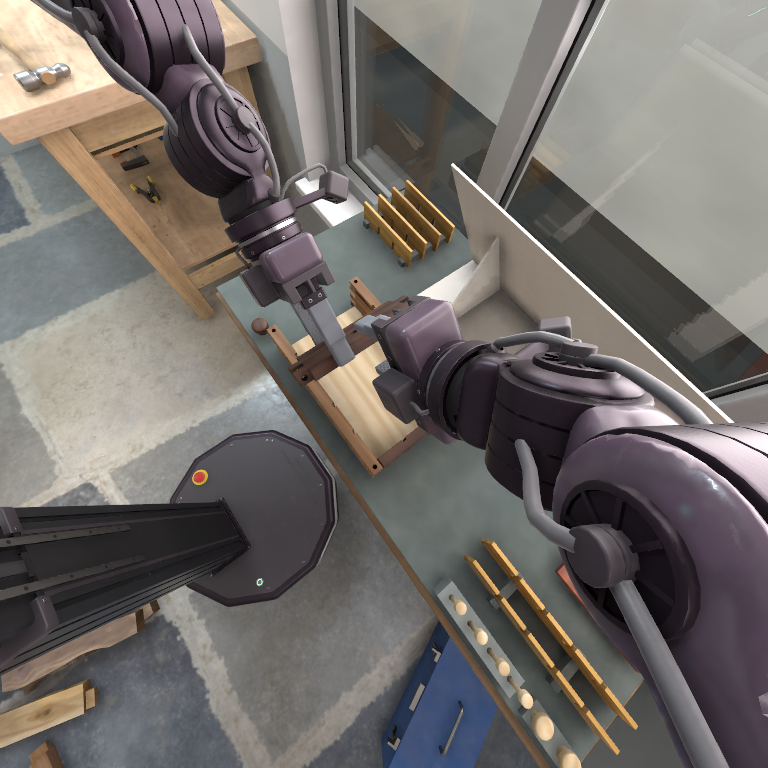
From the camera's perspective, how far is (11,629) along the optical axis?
33.5 cm

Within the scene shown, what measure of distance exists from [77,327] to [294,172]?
1232 mm

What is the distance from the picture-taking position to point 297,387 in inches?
21.77

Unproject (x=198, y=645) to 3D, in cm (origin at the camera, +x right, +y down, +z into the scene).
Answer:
(-63.5, 89.5, 109.7)

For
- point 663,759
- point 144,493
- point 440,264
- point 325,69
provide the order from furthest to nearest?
1. point 144,493
2. point 663,759
3. point 325,69
4. point 440,264

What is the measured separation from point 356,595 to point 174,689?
0.643 m

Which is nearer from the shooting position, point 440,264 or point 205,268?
point 440,264

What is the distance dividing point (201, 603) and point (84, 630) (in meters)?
0.797

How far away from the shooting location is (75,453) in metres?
1.279

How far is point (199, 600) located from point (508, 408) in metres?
1.433

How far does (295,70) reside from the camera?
790 mm

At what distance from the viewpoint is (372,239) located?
67.0 centimetres

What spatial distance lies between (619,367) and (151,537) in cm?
77.9

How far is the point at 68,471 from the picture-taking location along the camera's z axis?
4.118 ft

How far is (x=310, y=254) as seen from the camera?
284 mm

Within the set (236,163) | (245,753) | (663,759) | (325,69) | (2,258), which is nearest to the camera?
(236,163)

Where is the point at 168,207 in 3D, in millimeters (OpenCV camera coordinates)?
(-947, -775, 1409)

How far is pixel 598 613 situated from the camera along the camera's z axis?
0.329 ft

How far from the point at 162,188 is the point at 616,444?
1938 mm

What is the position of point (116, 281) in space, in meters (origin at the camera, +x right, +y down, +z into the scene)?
(-1.292, -0.495, 1.549)

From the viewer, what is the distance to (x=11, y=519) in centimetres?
39.5

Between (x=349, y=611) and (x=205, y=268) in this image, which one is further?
(x=205, y=268)

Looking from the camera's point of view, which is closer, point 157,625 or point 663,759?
point 663,759
